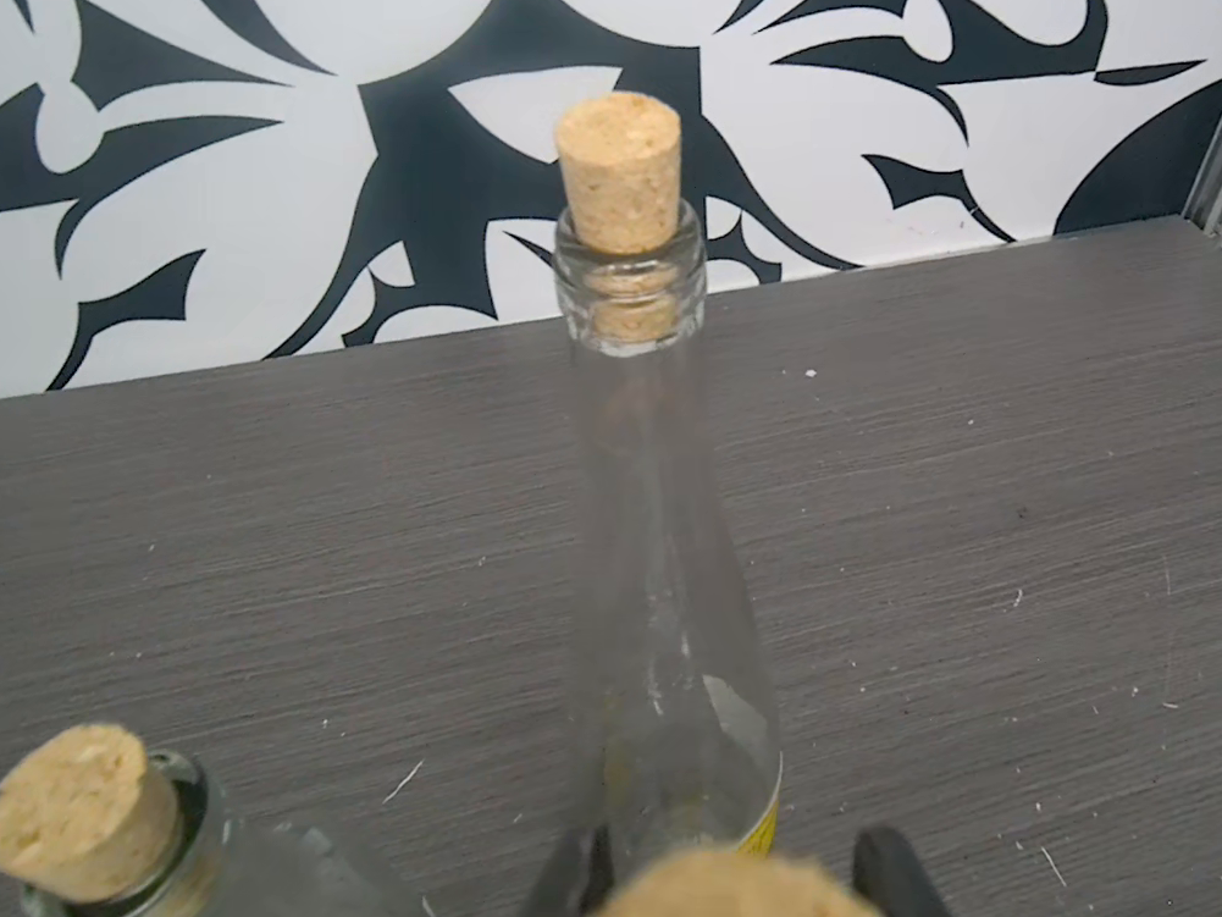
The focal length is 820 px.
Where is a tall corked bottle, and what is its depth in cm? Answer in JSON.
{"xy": [674, 697], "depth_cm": 22.7}
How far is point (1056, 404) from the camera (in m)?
0.586
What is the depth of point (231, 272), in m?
0.588
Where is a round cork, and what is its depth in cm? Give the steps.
Pixel: (79, 829)
Edge pixels: (22, 759), (146, 883)
Span in pixels = √((146 − 22)² + (883 − 759)²) = 175 px
Real span ≈ 2.7 cm
Depth = focal length × real span / span in pixels = 820 × 2.7 / 175 = 12.7 cm
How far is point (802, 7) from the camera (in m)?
0.573
